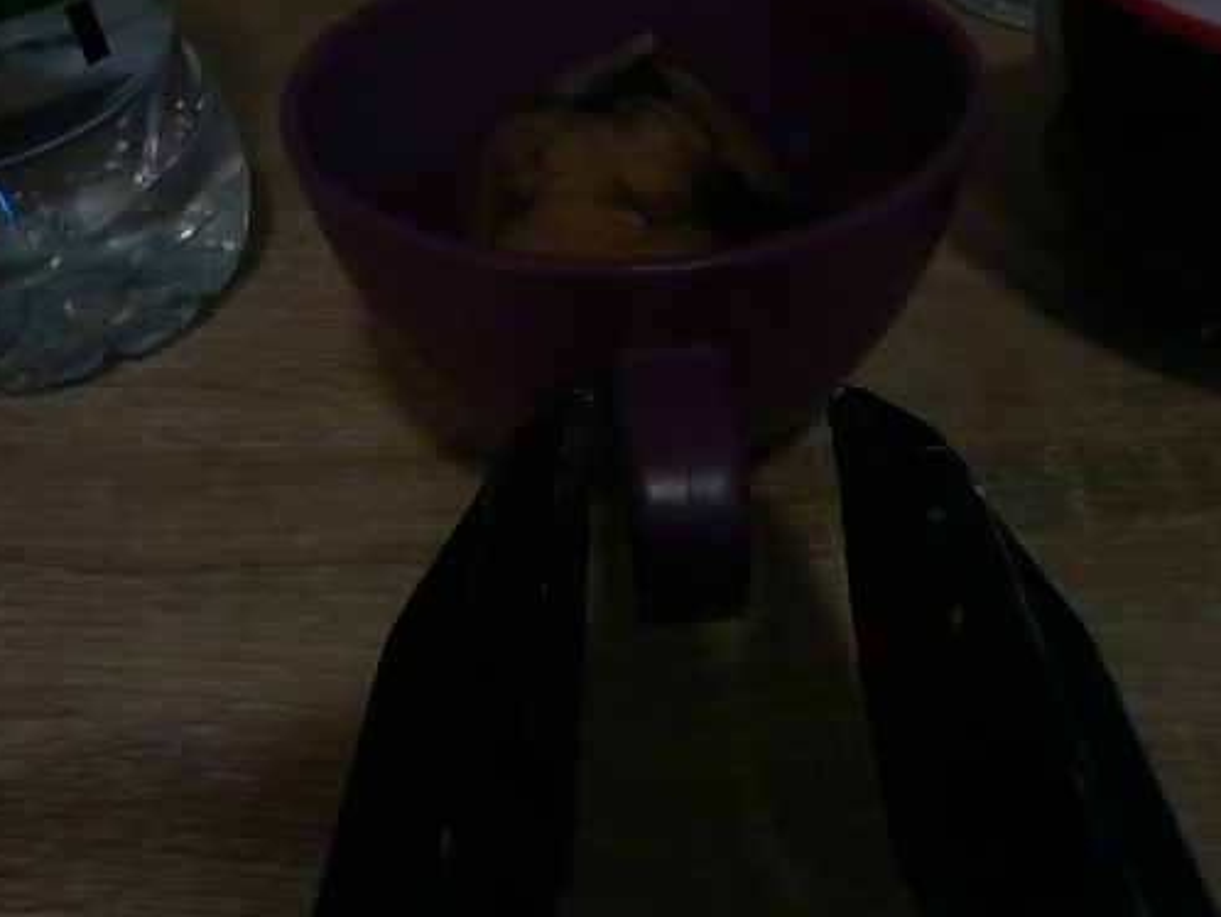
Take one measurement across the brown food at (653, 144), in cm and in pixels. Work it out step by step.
Real size ≈ 4.6 cm
Opposite edges: (491, 144), (758, 144)
Apparent size = 758 - 491 = 267 px
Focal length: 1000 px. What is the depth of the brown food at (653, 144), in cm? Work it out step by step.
Distance from the camera = focal length · real size / apparent size = 1000 · 4.6 / 267 = 17.2 cm
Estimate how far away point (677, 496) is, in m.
0.100
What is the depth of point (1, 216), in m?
0.162
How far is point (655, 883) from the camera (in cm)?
11.3
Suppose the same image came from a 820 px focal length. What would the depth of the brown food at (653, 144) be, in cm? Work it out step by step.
Distance from the camera = focal length · real size / apparent size = 820 · 4.6 / 267 = 14.1 cm
